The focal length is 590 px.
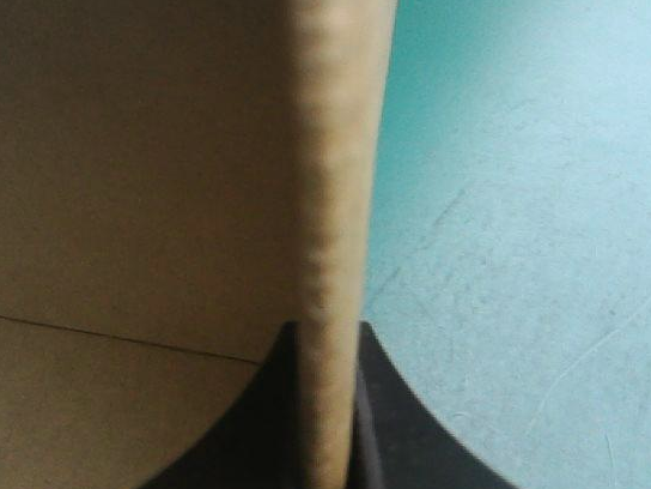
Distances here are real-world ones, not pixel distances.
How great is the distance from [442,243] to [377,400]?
0.185m

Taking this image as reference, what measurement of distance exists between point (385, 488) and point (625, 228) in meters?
0.246

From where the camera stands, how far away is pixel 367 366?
100 mm

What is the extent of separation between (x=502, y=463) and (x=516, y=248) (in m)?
0.093

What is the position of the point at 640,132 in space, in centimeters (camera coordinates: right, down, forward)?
(16.2, -5.8, 30.5)

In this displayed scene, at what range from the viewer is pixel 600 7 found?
359 mm

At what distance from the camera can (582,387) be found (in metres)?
0.234

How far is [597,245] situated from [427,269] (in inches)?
3.08

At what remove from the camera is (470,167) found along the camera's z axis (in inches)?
11.47

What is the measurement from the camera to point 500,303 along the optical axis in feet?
0.828

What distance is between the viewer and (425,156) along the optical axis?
294 millimetres

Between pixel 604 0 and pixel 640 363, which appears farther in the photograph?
pixel 604 0

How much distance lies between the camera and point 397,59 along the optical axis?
330mm

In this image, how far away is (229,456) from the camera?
2.93 inches

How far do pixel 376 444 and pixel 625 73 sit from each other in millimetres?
320

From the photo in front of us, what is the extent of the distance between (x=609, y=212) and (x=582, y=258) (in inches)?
1.22

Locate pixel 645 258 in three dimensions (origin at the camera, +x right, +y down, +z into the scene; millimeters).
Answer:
(141, 6, 265)

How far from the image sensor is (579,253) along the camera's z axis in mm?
266

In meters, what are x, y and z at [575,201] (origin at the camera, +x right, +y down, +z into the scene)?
(0.118, -0.020, 0.281)

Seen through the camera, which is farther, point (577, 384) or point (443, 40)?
point (443, 40)
